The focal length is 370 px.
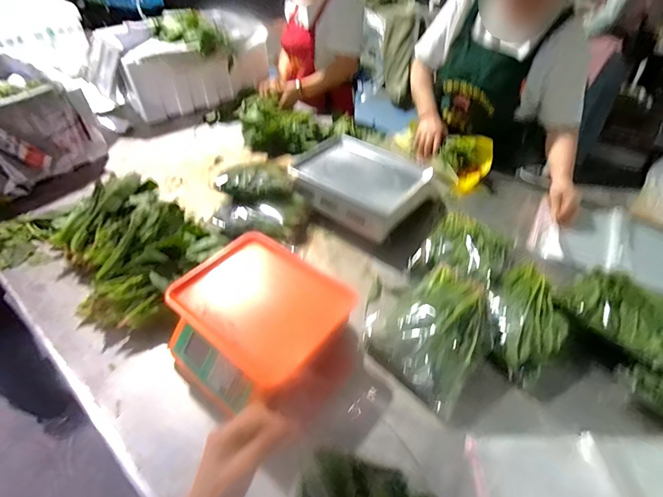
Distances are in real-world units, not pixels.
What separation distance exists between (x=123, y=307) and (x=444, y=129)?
102.8 centimetres

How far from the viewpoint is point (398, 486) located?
0.384 meters

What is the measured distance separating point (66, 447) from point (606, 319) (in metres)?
1.744

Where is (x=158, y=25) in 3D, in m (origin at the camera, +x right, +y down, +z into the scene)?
(-0.766, -0.988, 1.641)

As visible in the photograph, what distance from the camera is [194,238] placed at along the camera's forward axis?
2.789ft

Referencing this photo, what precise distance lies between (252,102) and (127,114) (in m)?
0.588

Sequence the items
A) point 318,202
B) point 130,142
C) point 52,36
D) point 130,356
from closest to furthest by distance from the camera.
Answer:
point 130,356 < point 318,202 < point 130,142 < point 52,36

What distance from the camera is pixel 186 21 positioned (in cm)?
162.5

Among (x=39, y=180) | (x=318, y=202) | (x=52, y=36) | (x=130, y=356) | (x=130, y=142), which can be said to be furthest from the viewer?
(x=52, y=36)

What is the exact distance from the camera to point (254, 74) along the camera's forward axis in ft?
5.498

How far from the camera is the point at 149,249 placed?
31.02 inches

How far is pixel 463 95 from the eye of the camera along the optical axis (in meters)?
1.160

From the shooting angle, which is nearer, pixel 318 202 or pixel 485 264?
pixel 485 264

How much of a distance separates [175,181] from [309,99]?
26.19 inches

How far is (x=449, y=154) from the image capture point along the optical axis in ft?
3.825

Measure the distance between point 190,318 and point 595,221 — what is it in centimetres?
105.5

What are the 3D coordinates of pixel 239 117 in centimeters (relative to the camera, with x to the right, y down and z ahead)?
(-37.4, -53.4, 150.7)

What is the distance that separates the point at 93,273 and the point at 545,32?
1.293m

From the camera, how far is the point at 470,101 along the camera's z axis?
116.0 cm

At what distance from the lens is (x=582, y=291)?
730mm

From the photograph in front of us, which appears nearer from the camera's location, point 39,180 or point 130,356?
point 130,356

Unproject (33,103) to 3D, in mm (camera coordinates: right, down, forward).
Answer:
(-891, -434, 1110)

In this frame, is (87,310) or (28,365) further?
(28,365)
